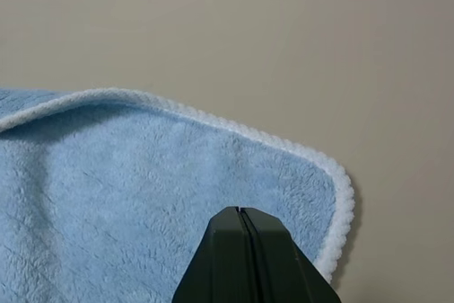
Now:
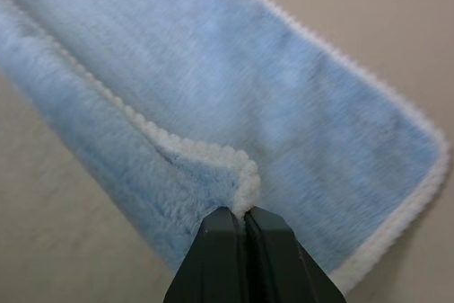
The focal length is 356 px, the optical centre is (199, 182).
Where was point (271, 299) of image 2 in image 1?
on the gripper
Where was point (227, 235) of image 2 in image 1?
on the gripper
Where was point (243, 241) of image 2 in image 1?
on the gripper
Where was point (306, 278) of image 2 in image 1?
on the gripper
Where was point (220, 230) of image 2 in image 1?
on the gripper
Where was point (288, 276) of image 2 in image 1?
on the gripper
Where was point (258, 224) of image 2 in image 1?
on the gripper
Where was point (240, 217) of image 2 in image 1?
on the gripper
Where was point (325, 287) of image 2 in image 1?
on the gripper
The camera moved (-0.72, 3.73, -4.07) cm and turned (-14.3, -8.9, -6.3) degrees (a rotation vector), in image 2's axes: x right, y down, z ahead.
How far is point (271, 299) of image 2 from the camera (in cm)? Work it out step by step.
Match in image 1: it moves with the camera, so can't triangulate
Estimated depth ≈ 6.2 cm
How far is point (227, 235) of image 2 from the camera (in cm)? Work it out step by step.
Match in image 1: it moves with the camera, so can't triangulate
Estimated depth ≈ 7.4 cm
